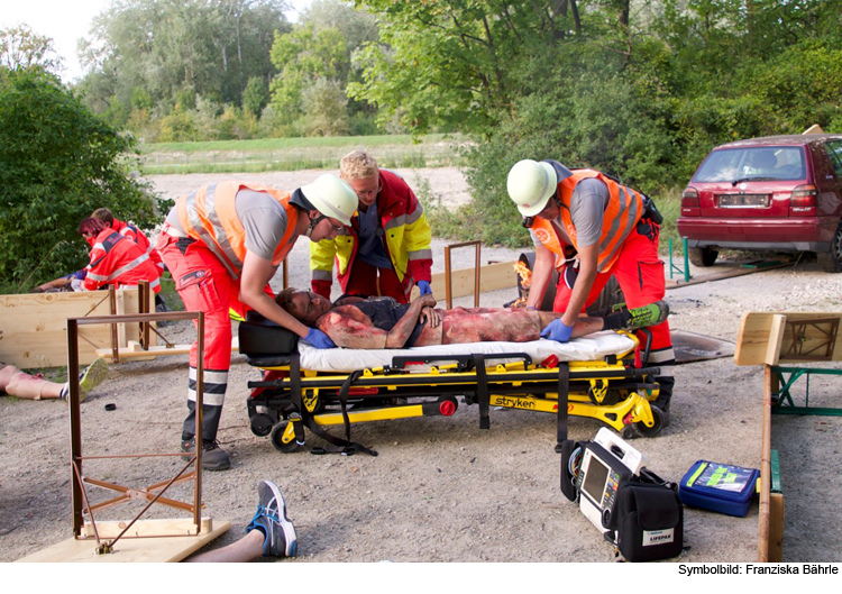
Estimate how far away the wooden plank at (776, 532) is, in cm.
289.6
